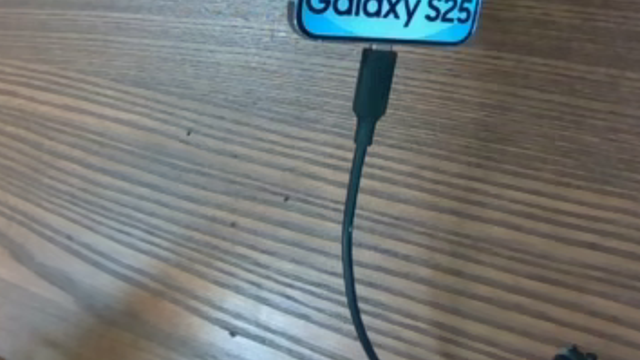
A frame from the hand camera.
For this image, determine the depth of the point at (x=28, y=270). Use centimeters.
37.2 centimeters

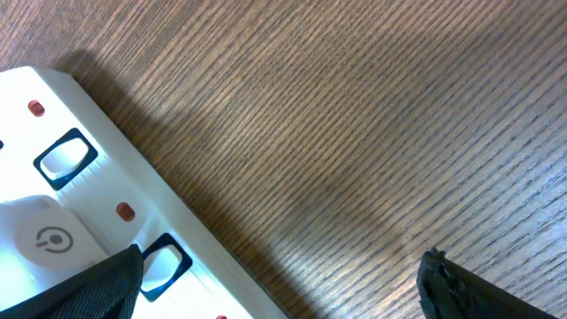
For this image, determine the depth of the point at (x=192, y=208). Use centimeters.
12.5 centimeters

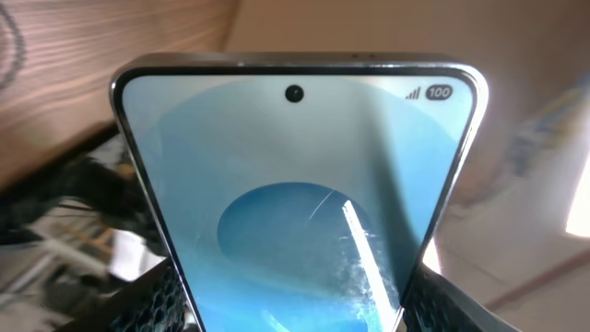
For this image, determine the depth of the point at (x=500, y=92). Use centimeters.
72.2 centimeters

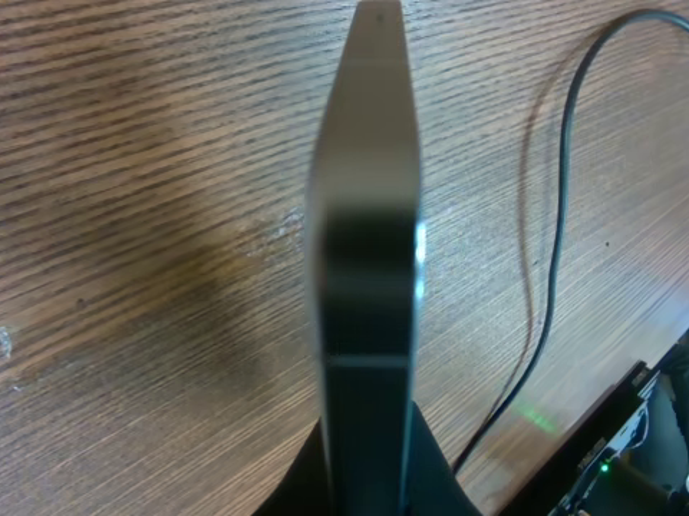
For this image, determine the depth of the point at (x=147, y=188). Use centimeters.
11.2 centimeters

